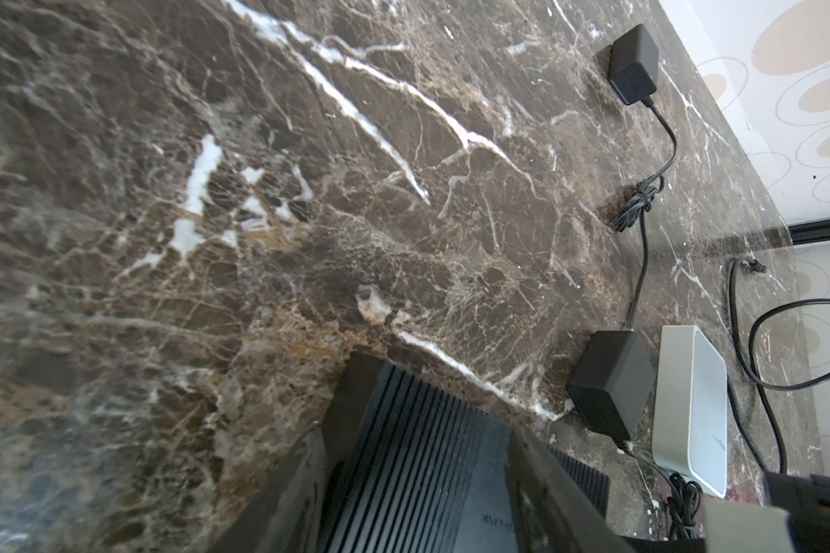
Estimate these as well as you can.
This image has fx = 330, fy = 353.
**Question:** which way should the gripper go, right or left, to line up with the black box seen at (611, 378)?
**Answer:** right

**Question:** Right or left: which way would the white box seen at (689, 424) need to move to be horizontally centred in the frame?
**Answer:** left

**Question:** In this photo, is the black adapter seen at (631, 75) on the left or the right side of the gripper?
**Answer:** right

